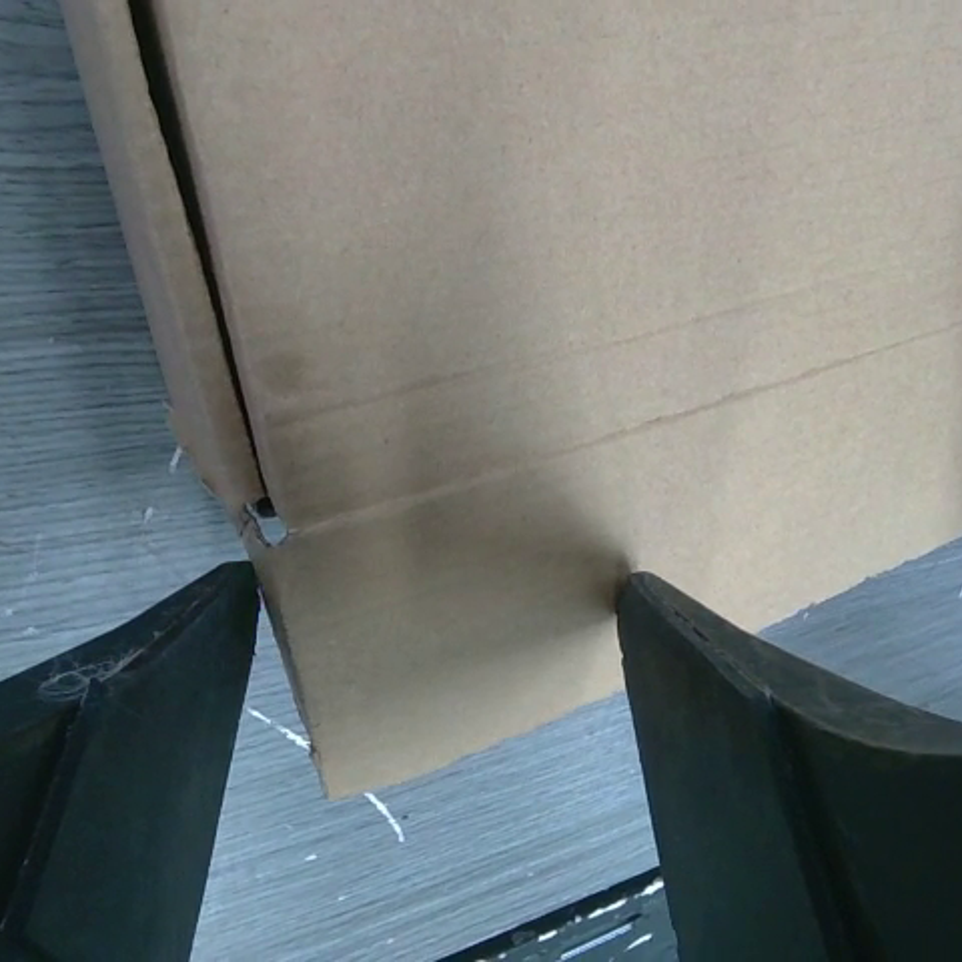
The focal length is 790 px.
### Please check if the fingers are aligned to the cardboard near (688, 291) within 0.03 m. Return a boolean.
false

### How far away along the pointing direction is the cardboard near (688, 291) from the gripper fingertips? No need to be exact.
about 3 cm

